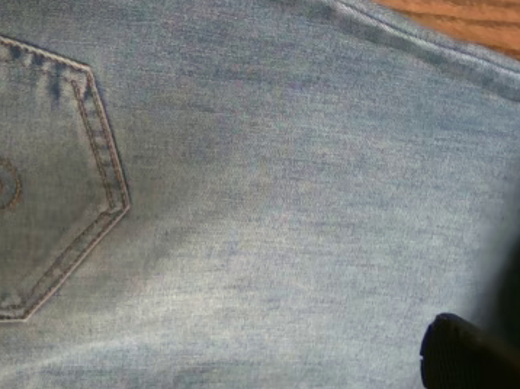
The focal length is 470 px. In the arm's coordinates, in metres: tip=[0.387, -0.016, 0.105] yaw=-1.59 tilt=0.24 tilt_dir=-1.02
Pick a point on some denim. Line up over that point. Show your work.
Denim: pixel (96, 131)
Where the gripper would land: (147, 159)
Error right in the image ≈ -0.020 m
Error up in the image ≈ 0.014 m
Image right, in the arm's axes = (cos(yaw), sin(yaw)) = (cos(-1.59), sin(-1.59)) = (-0.019, -1.000)
Image up, in the arm's axes = (-sin(yaw), cos(yaw)) = (1.000, -0.019)
Move = error right × image right + error up × image up = -0.020 × (-0.019, -1.000) + 0.014 × (1.000, -0.019) = (0.014, 0.020) m
Target = tip + move = (0.387, -0.016) + (0.014, 0.020) = (0.401, 0.004) m
Distance to move = √(0.014² + 0.020²) = 0.024 m
Lined up before moving (within 0.02 m)? 0.024 ≥ 0.02, so no
